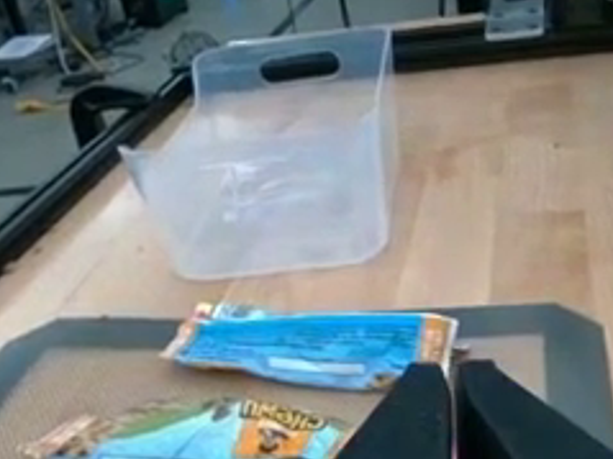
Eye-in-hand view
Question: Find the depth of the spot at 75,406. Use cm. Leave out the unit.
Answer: 39.0

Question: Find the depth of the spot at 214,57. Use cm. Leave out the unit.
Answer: 61.5

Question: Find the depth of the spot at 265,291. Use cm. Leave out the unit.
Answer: 45.2

